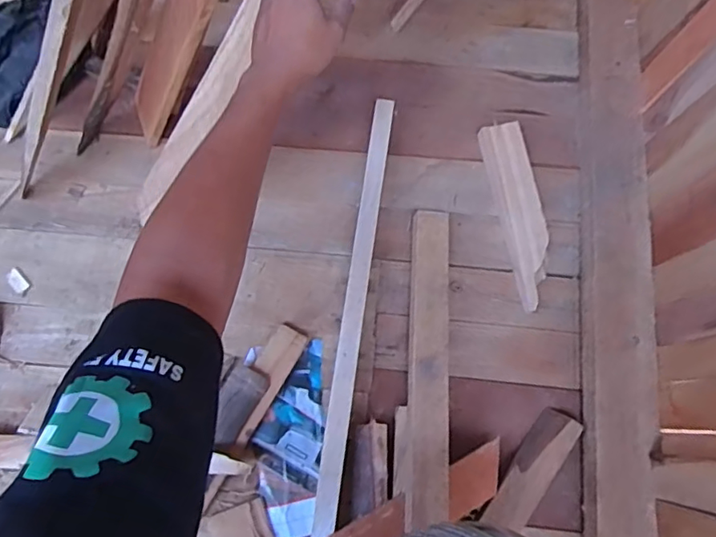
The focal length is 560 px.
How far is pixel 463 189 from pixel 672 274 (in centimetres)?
32.5

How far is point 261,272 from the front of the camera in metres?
0.881

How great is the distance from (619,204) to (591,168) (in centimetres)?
7.7

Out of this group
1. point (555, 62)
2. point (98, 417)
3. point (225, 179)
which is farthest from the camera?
point (555, 62)

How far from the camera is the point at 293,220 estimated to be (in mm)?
895

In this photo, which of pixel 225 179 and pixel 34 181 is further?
pixel 34 181

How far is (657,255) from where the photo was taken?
0.853 metres

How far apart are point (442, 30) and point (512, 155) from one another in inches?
10.99

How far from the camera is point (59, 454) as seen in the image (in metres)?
0.249

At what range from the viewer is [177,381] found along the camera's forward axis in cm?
30.7

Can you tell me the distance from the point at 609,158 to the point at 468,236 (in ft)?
0.835

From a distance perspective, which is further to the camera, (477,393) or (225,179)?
(477,393)

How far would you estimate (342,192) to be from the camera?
917 mm

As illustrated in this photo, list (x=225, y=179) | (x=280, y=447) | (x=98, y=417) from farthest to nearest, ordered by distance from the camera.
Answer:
(x=280, y=447), (x=225, y=179), (x=98, y=417)

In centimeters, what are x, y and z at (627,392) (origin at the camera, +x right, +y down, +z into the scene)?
(37.0, 17.3, 79.4)

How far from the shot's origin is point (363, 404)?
0.816m

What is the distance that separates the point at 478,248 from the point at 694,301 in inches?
11.79

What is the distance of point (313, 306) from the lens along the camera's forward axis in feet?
2.853

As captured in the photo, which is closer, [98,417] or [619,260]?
[98,417]

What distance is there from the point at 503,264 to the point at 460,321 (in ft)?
0.402

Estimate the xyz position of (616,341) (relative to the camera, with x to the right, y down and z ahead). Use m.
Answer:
(0.362, 0.104, 0.810)

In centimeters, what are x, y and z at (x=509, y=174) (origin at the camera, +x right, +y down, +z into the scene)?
(23.7, -14.7, 90.9)

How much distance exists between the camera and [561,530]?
2.601ft
